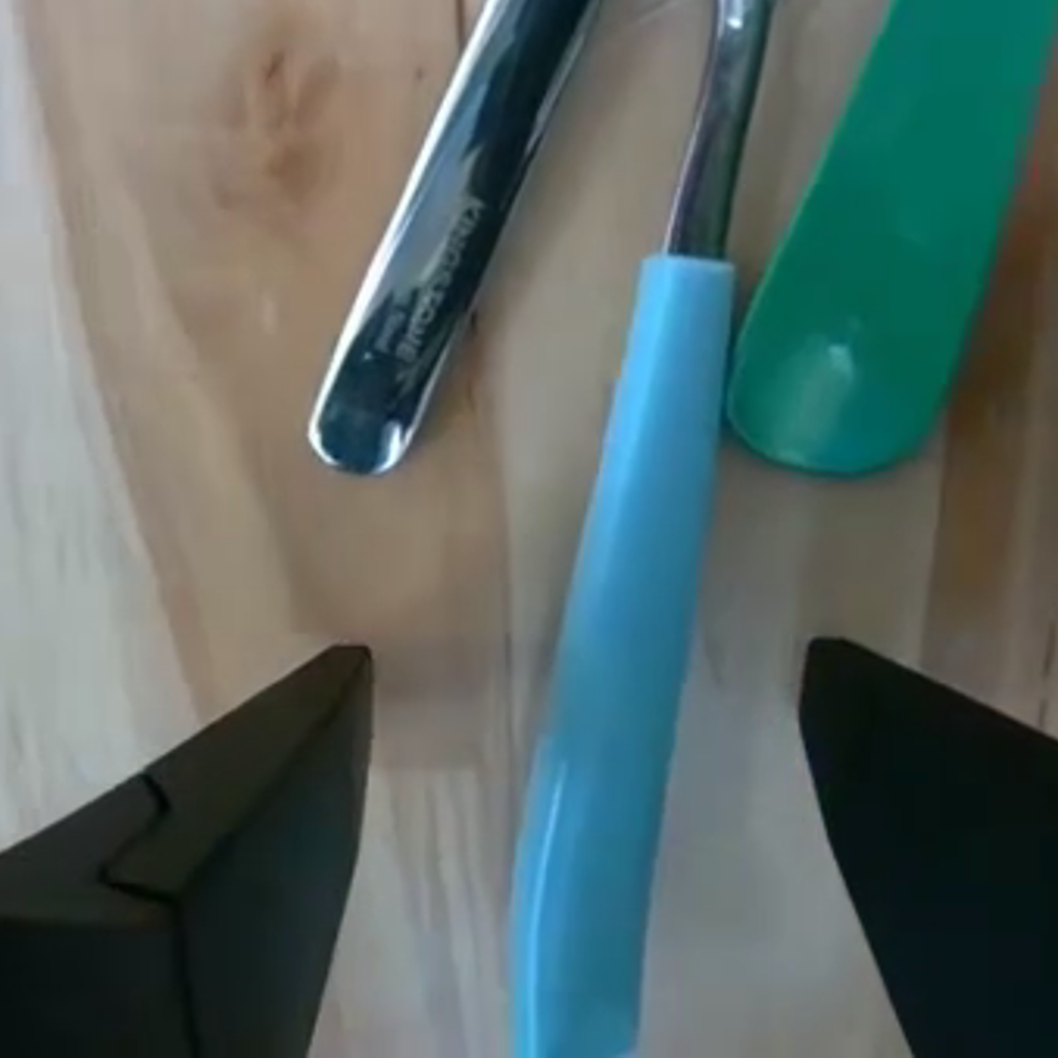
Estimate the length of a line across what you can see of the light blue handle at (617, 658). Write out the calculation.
Physical span ≈ 1.3 cm
Edge pixels: (559, 650), (685, 668)
Apparent span = √((685 - 559)² + (668 - 650)²) = 127 px
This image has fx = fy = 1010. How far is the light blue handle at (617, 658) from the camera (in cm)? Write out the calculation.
Distance = focal length × physical span / apparent span = 1010 × 1.3 / 127 = 10.3 cm
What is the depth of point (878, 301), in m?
0.088
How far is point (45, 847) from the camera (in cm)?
6.4
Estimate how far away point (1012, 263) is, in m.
0.093
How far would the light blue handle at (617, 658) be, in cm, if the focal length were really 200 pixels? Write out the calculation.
Distance = focal length × physical span / apparent span = 200 × 1.3 / 127 = 2.0 cm
